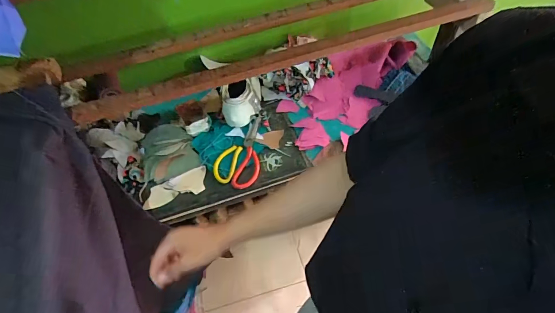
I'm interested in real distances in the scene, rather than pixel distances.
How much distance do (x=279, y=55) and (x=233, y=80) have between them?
0.106 meters

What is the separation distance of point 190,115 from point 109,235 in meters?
0.417

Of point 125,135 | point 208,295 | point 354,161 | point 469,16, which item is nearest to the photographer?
point 354,161

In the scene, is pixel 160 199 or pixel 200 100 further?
pixel 200 100

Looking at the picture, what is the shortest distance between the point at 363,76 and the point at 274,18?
33.9cm

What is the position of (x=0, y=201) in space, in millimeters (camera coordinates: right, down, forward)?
(-418, 67, 504)

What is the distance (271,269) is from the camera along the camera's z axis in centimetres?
127.0

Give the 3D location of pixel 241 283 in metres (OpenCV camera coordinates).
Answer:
(-0.137, 0.476, 1.248)

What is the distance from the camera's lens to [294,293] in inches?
48.93

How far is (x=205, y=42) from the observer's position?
30.50 inches

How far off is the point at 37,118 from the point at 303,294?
3.351 feet

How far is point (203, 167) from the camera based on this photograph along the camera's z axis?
0.825 meters

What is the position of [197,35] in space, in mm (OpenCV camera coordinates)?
(-181, -274, 759)

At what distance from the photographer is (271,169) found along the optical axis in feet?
2.700

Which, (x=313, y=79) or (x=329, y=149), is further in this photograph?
(x=313, y=79)

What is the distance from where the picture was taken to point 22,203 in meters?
0.524

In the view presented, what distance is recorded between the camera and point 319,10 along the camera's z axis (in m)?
0.823

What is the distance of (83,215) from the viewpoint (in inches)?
23.98

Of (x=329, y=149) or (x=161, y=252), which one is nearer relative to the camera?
(x=161, y=252)

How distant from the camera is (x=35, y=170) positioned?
1.805 ft

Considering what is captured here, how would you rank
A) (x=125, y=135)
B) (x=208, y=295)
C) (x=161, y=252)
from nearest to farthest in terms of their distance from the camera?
(x=161, y=252) < (x=125, y=135) < (x=208, y=295)

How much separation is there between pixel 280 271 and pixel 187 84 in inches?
33.71

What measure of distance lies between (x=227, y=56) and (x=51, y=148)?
0.606m
